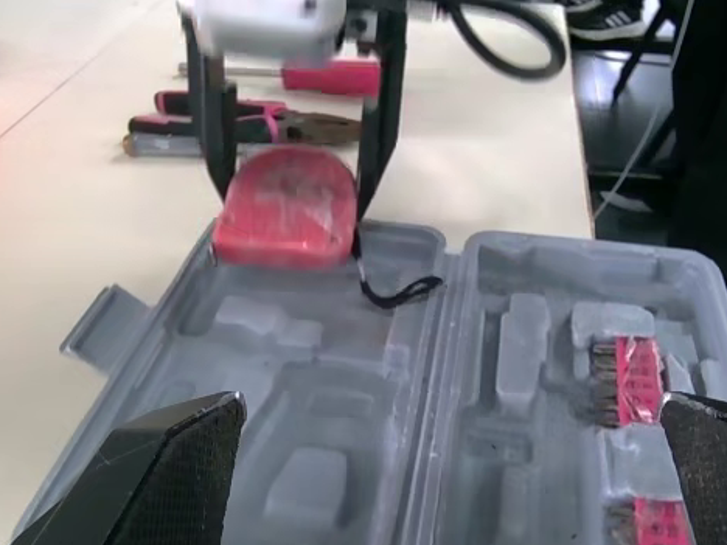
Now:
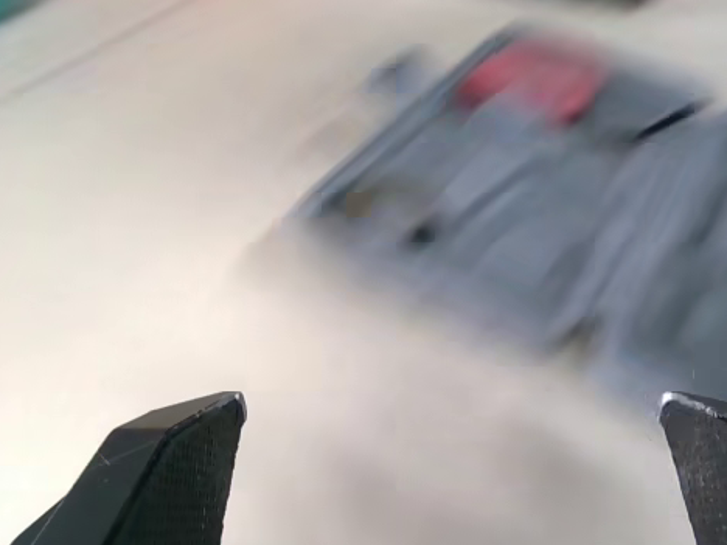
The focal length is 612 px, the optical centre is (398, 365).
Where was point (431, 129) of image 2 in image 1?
[166, 362]
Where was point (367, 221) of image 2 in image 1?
hidden
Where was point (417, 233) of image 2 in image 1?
hidden
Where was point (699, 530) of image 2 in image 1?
on the gripper
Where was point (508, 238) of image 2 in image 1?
[285, 479]
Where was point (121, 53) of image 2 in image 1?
out of view
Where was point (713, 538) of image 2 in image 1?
on the gripper
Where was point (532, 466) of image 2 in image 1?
out of view
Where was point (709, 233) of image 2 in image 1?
[491, 395]
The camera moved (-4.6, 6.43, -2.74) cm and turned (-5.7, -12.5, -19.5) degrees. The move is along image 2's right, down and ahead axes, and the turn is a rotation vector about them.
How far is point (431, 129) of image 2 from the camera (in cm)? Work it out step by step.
Match in image 1: (166, 362)
Lens distortion: small
Without the rotation = (166, 362) rotated by (5.7, 12.5, 19.5) degrees = (329, 251)
Parallax in y = 251 - 129 = 122 px
Pixels from centre = 251 - 365 = -114 px
Depth = (focal length * move down - pixels from centre * move ahead) / parallax = (612 * 6.43 - (-114) * (-2.74)) / 122 = (3935.16 - 312.36) / 122 = 3622.8 / 122 = 29.7 cm
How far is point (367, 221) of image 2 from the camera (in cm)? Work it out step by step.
Match in image 1: hidden, so can't triangulate
Depth by eye: about 25.0 cm
